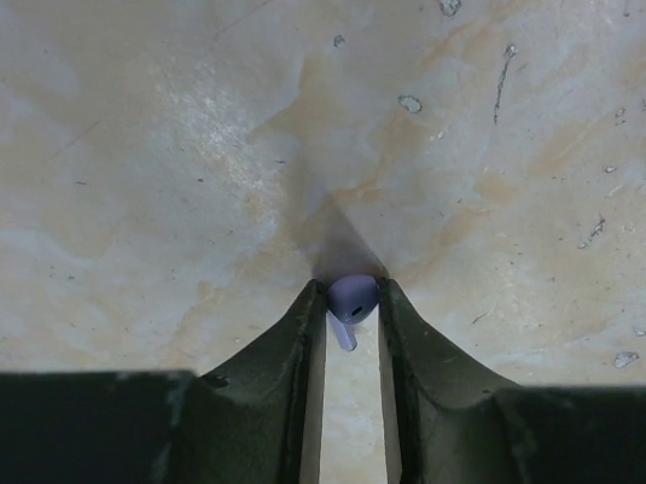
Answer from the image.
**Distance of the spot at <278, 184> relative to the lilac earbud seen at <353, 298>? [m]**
0.043 m

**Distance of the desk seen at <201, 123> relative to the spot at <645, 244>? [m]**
0.131 m

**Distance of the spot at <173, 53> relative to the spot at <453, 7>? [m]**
0.064 m

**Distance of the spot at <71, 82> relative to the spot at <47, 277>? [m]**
0.069 m

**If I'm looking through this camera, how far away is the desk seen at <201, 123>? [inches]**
4.7 in

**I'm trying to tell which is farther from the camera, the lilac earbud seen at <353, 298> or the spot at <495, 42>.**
the lilac earbud seen at <353, 298>

